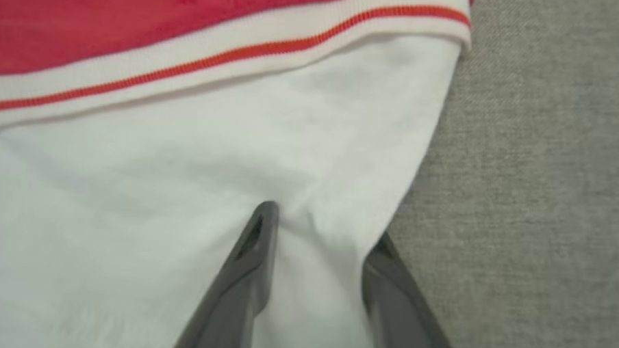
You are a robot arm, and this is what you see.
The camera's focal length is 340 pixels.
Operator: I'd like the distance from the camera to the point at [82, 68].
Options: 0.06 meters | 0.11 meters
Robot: 0.11 meters
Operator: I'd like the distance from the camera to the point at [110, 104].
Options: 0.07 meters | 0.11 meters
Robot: 0.11 meters
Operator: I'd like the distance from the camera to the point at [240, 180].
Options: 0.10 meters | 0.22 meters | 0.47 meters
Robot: 0.10 meters
